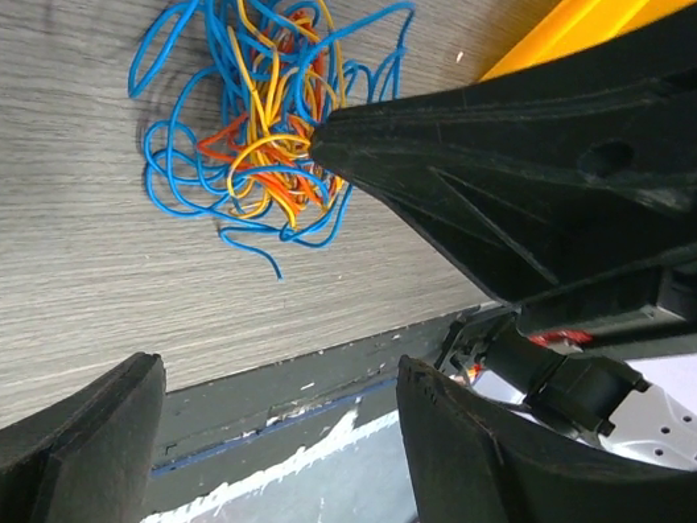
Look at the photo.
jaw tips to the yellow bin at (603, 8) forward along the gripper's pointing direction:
19.6cm
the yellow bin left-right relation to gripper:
Right
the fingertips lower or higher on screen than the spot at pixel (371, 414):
Higher
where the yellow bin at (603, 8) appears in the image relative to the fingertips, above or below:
Above
